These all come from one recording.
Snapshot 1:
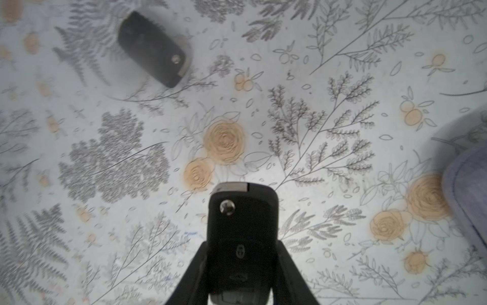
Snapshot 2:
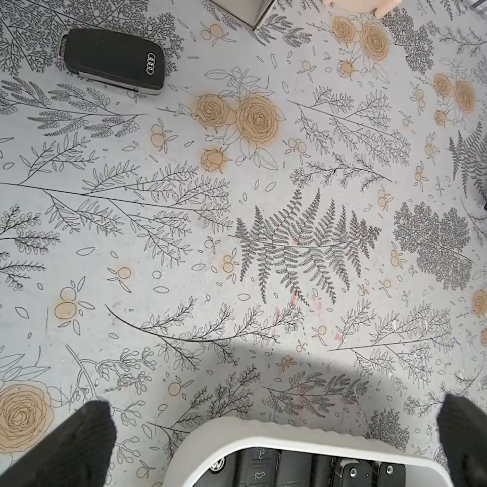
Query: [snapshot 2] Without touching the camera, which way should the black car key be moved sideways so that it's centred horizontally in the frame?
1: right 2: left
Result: 2
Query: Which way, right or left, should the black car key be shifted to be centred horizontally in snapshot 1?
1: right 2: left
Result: 1
